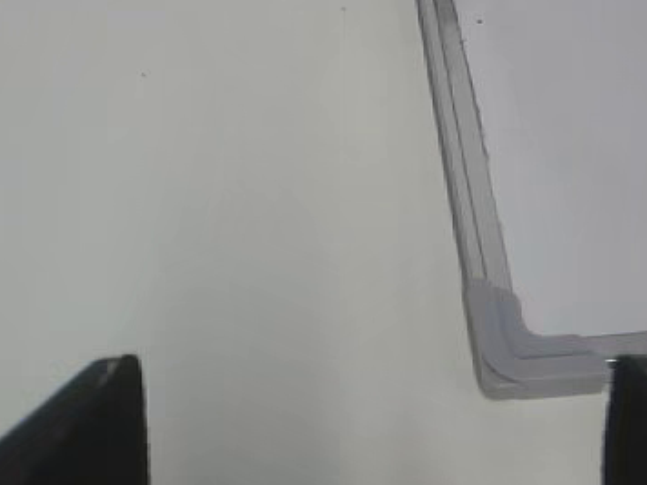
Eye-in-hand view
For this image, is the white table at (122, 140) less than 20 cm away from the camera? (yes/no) no
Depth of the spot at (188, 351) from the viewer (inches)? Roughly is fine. 15 in
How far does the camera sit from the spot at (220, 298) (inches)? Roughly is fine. 16 in
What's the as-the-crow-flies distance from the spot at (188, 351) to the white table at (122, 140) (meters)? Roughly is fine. 0.13 m
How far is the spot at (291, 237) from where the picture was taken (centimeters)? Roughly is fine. 41 cm
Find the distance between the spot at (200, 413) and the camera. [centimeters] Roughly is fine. 37 cm
